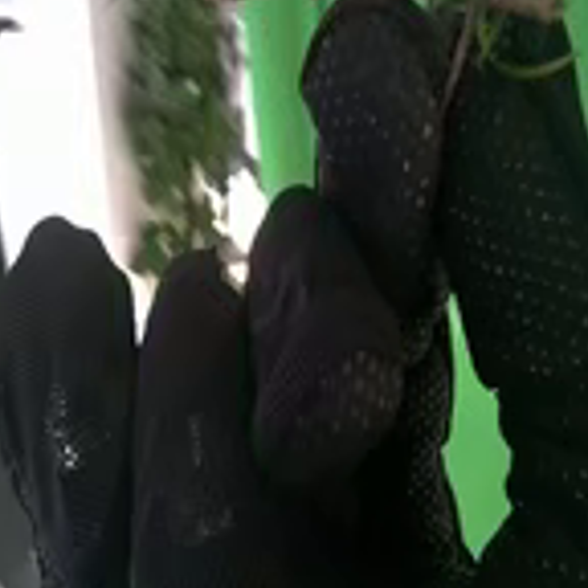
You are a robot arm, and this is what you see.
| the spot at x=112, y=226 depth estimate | 286 cm. |
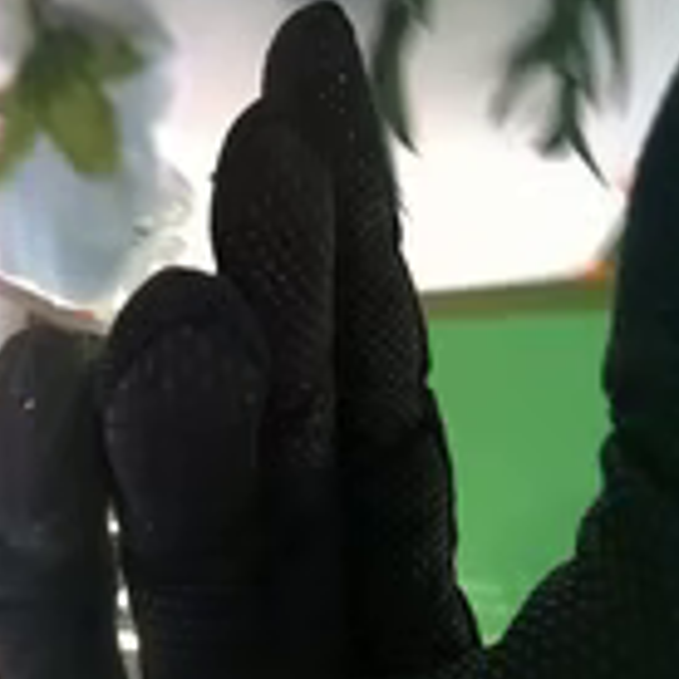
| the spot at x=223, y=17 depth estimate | 13 cm. |
